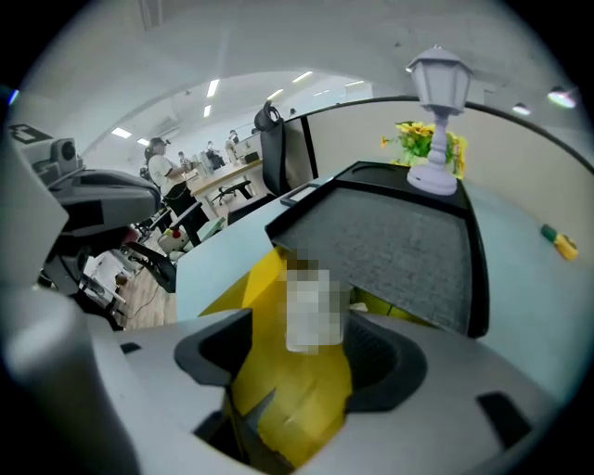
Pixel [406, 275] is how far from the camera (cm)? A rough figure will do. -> 9 centimetres
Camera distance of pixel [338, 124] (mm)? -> 571 millimetres
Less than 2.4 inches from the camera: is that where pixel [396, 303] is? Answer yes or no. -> no
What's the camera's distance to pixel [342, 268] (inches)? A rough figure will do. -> 5 inches
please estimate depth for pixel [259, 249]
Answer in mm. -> 255 millimetres
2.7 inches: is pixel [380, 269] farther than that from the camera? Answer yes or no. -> yes
